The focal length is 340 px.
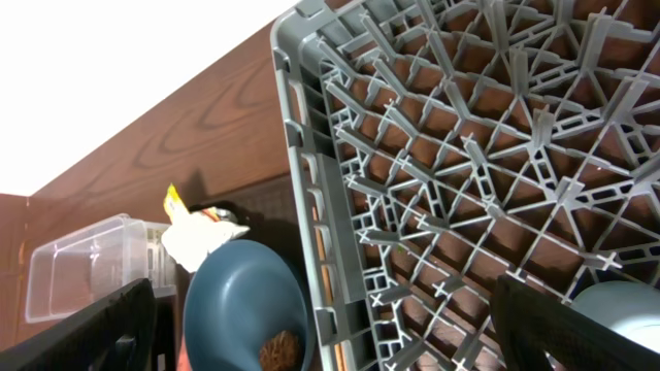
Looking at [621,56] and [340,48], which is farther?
[340,48]

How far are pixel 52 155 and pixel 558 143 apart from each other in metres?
0.977

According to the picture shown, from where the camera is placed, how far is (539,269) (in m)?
0.292

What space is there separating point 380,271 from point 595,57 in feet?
0.895

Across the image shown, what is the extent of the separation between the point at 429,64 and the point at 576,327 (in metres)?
0.350

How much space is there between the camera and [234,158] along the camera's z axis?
0.525 metres

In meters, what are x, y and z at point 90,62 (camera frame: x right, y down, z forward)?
(-0.386, -0.198, 0.540)

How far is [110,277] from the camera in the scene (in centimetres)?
64.6

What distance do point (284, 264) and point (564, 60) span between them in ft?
1.131

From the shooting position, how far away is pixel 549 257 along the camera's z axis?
289mm

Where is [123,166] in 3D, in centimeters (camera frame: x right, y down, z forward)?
(-42.9, -3.7, 70.1)

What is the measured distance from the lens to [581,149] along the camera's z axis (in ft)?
0.940

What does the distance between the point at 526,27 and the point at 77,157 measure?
0.939 m

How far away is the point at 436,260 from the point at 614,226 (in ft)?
0.480

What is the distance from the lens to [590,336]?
0.061m

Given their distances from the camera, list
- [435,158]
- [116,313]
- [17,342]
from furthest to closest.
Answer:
[17,342], [435,158], [116,313]

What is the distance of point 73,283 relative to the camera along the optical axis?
663 mm

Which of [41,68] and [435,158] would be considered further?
[41,68]

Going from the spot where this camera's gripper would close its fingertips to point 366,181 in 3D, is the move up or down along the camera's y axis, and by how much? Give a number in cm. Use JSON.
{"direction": "up", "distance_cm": 3.7}

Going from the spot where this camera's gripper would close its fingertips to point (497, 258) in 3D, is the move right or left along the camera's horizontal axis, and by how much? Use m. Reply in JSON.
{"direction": "right", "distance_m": 0.157}

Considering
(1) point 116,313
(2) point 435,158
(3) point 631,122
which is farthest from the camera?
(2) point 435,158

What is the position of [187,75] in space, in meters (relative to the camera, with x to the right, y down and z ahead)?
(-0.257, -0.200, 0.614)

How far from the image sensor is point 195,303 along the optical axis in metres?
0.453

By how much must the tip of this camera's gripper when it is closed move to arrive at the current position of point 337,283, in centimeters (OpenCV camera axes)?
(1.1, 6.3, 23.1)

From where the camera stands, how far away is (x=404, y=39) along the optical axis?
0.393m

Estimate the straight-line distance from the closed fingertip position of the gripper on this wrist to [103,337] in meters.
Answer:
0.053

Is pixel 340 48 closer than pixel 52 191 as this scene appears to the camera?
Yes
